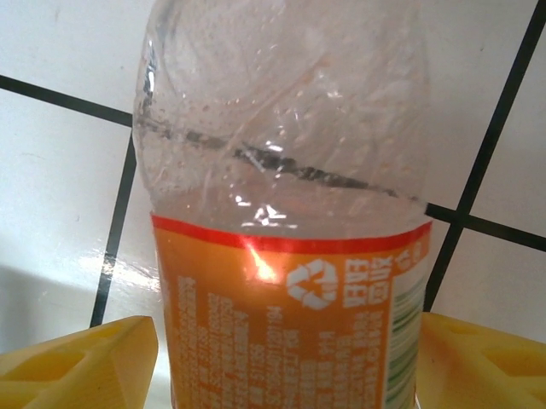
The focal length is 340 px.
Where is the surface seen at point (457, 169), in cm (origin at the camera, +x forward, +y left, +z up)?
(9.5, -5.3, 1.1)

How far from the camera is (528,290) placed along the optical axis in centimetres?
9.8

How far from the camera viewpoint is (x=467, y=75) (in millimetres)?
92

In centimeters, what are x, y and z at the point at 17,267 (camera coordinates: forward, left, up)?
(11.3, 8.6, -2.0)

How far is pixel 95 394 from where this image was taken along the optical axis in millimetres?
64

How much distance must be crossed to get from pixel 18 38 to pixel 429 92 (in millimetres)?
122

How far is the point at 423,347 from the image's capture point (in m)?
0.083

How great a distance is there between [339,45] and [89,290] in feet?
0.359

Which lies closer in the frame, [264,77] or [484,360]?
[484,360]

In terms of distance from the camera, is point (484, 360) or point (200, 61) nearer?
point (484, 360)

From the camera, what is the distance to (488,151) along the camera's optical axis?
0.094m

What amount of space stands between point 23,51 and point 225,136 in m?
0.069

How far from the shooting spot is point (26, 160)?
4.20 inches

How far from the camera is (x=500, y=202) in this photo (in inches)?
3.76

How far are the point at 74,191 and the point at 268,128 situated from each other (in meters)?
0.066

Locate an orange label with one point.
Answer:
(290, 324)

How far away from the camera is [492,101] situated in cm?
9.2
